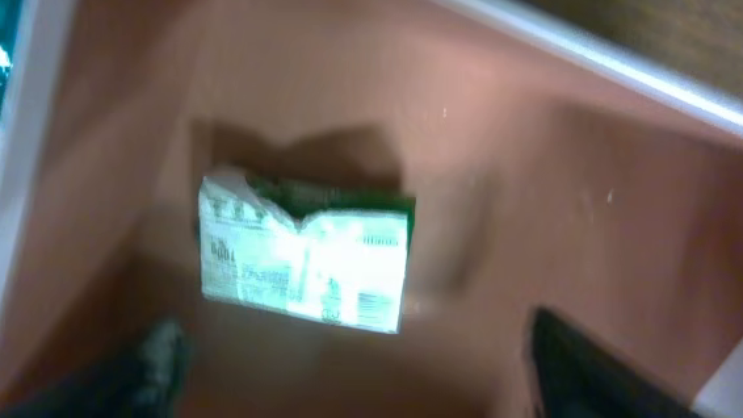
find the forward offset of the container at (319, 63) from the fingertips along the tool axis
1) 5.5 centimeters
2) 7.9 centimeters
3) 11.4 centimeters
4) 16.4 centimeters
3
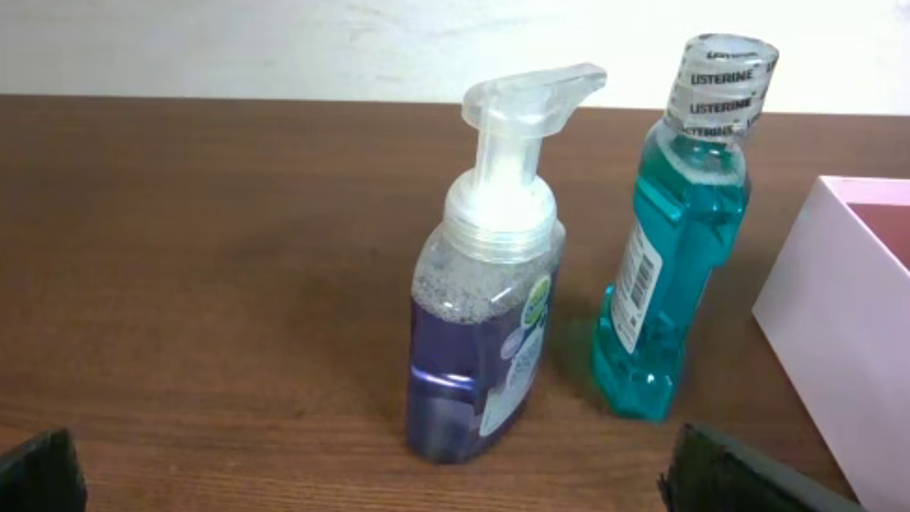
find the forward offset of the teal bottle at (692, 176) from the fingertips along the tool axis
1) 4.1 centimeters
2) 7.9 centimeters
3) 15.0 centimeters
3
